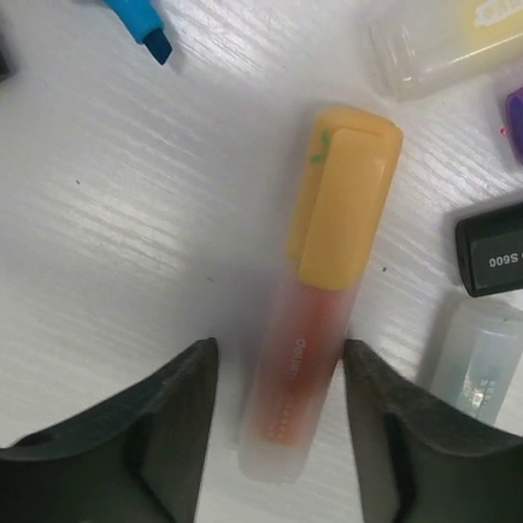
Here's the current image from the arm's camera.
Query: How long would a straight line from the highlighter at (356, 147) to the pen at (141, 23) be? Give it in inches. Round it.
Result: Best guess: 2 inches.
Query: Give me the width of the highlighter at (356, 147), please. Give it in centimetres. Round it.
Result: It's about 2 centimetres across.
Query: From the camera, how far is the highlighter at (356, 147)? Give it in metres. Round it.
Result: I'd estimate 0.12 metres.
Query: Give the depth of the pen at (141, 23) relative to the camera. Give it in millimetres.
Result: I'd estimate 105 millimetres.
